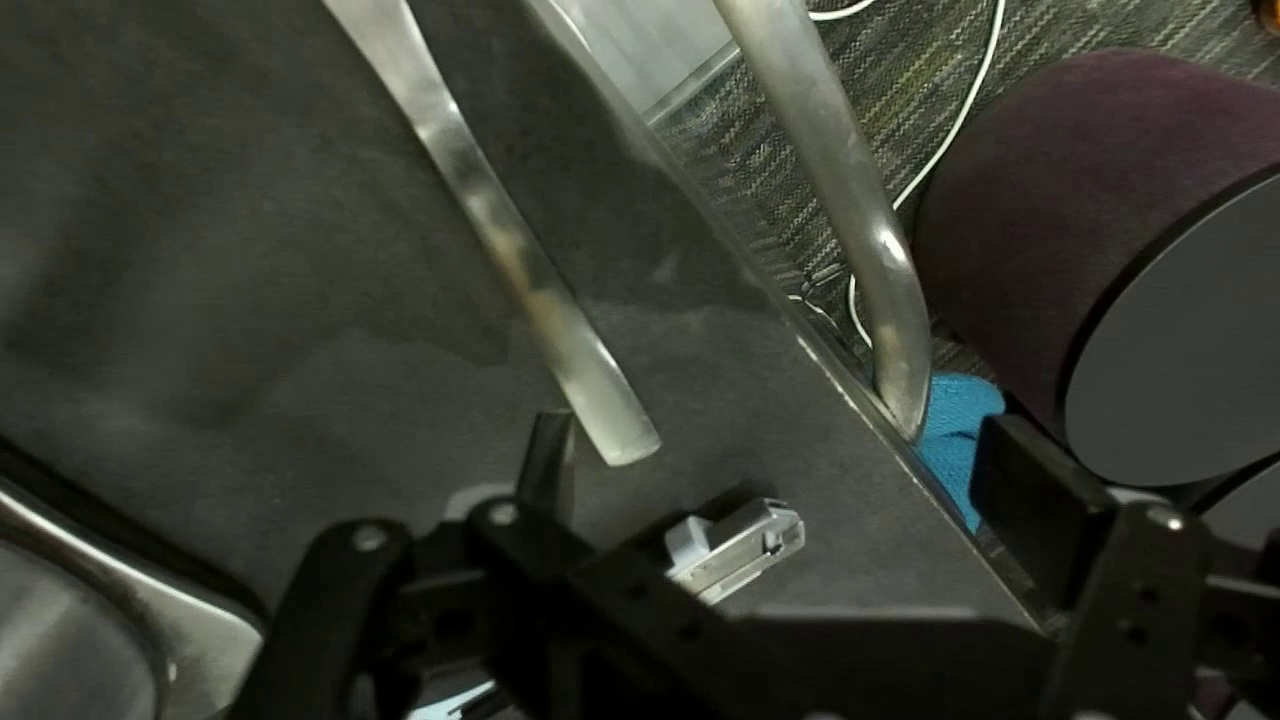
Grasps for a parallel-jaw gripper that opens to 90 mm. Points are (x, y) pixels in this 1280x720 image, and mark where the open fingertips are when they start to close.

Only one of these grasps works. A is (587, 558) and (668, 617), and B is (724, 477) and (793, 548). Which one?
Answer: B

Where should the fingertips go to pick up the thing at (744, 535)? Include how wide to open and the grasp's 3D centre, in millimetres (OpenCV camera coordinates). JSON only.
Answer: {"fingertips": [[655, 481], [791, 564]], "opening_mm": 71, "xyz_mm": [29, 55, 243]}

